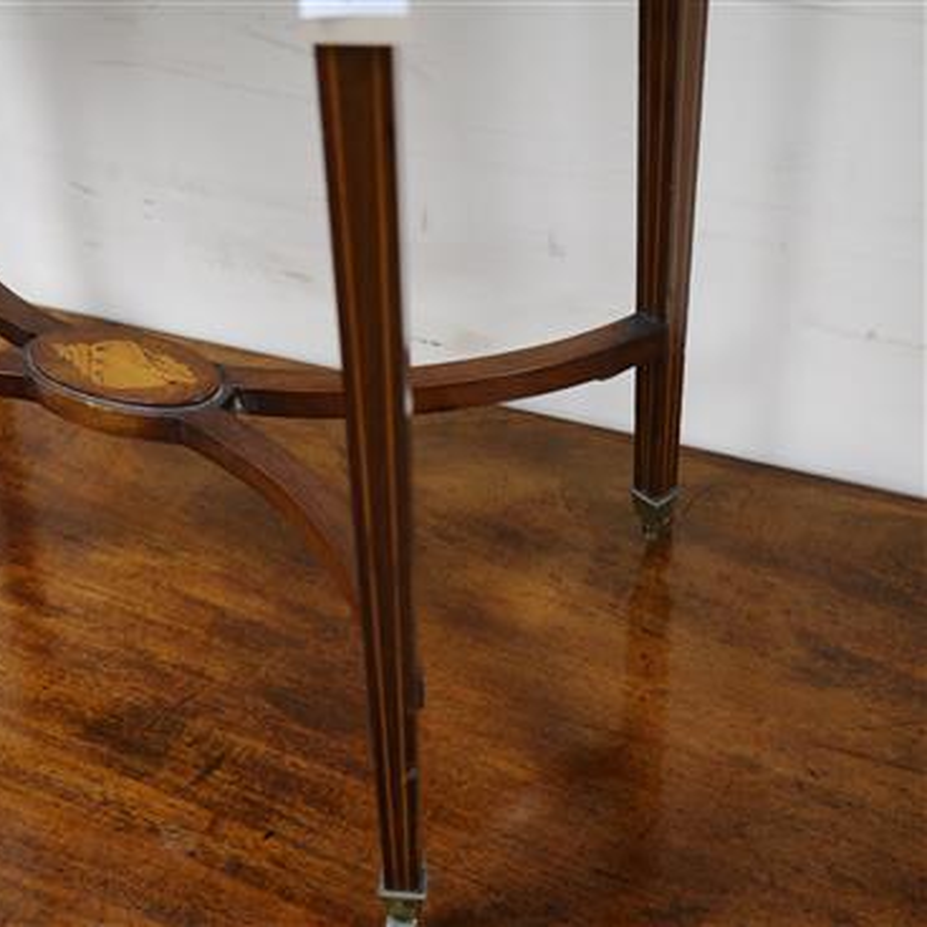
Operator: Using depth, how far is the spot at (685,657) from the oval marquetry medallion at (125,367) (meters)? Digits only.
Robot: 0.459
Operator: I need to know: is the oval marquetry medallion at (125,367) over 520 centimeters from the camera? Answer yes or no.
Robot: No
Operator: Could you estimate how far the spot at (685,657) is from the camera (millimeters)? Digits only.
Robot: 2086
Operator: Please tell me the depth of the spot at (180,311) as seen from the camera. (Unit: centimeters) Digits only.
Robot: 252.9
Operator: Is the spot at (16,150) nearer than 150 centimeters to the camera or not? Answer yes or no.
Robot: No
